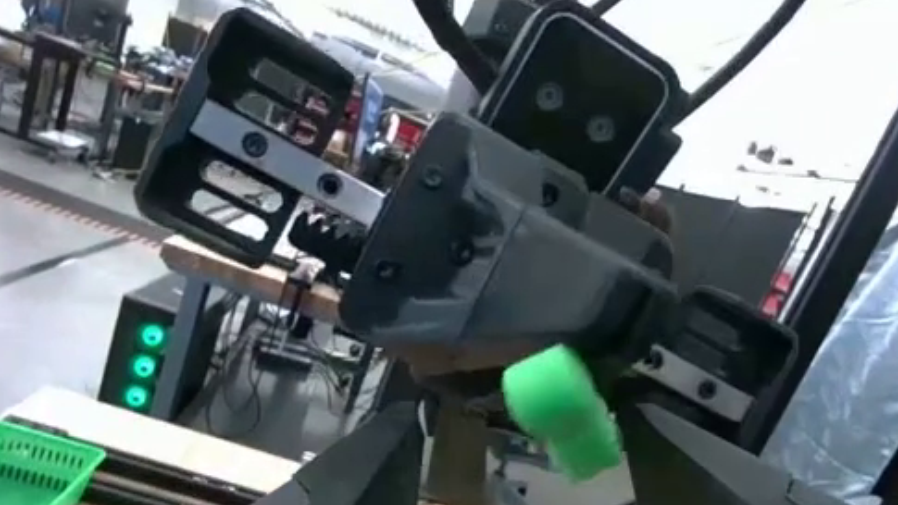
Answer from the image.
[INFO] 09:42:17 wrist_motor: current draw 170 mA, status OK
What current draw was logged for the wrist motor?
The wrist motor's logged current draw was 170 mA.
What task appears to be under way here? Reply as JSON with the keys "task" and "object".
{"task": "handling a small object with a gripper", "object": "small bright green item"}
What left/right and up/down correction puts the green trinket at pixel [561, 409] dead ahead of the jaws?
Right by 3 millimeters, then up by 11 millimeters.
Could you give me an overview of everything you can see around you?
A large dark grey and black gripper mechanism with silver bars fills the middle of the view, with a small bright green object near its lower part. Behind it is a workshop-like space with a grey floor, cluttered benches and a black computer tower with three green glowing circles. A green plastic basket sits at the lower left, and clear plastic sheeting hangs on the right.
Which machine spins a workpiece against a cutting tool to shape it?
A lathe
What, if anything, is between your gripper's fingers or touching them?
Apparently a small bright green object
